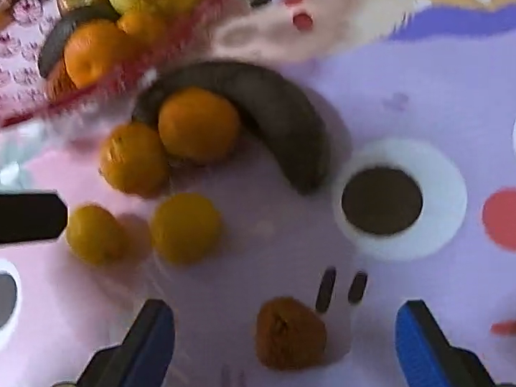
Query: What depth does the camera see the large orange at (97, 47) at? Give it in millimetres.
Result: ~235 millimeters
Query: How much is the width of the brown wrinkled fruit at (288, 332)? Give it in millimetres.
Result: ~29 millimeters
